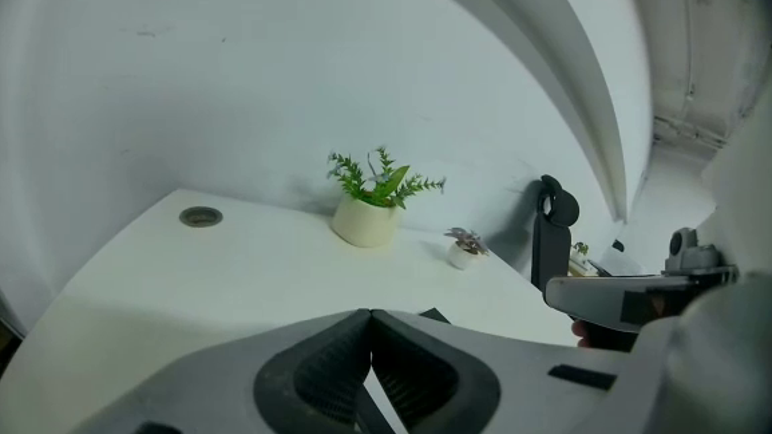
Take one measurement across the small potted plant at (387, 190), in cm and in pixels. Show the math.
True size ≈ 16.5 cm
Opposite edges: (384, 147), (391, 237)
Size in the image = √((391 − 384)² + (237 − 147)²) = 90 px
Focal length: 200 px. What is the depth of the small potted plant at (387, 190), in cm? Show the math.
Distance from the camera = focal length × true size / size in the image = 200 × 16.5 / 90 = 36.7 cm
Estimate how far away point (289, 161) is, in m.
0.369
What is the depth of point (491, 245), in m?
0.712
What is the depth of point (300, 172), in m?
0.384
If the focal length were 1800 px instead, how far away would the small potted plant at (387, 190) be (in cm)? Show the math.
Distance from the camera = focal length × true size / size in the image = 1800 × 16.5 / 90 = 330.0 cm
